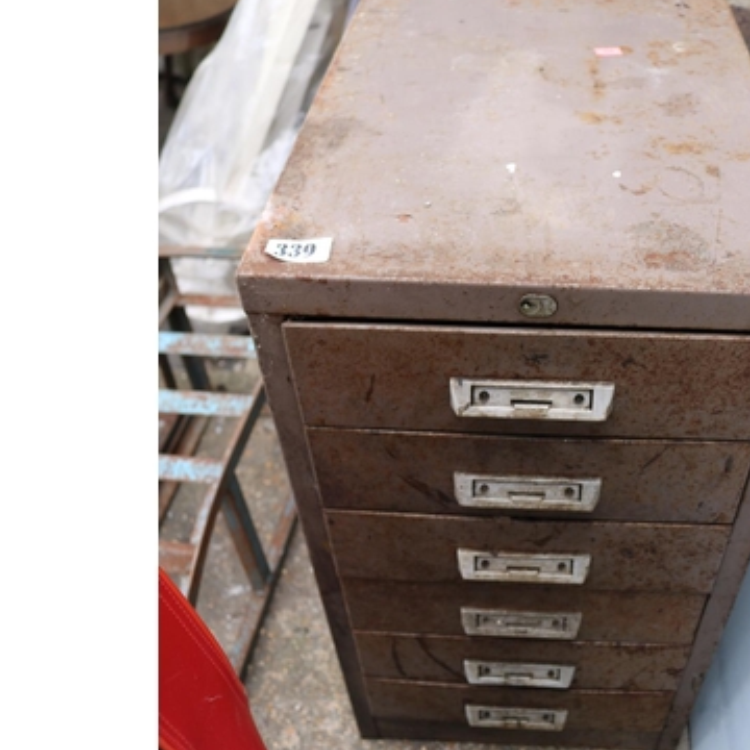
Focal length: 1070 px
Query: the camera and the label holder on drawer at (530, 398) more than 1 metre apart?
A) Yes
B) No
Result: B
Query: the camera and the cabinet drawer at (534, 361) more than 0.31 metres apart?
A) Yes
B) No
Result: A
Query: the camera and point (321, 709) more than 2 metres apart?
A) No
B) Yes
Result: A
Query: the camera and point (511, 5) more than 2 metres apart?
A) No
B) Yes
Result: A
Query: the camera and point (748, 167) more than 1 metre apart?
A) Yes
B) No
Result: B
Query: the camera and point (705, 580) more than 0.4 metres apart?
A) Yes
B) No
Result: A
Query: Checking: how far is the label holder on drawer at (530, 398) from the cabinet drawer at (534, 361)?
A) 0.062 metres
B) 0.029 metres
Result: B
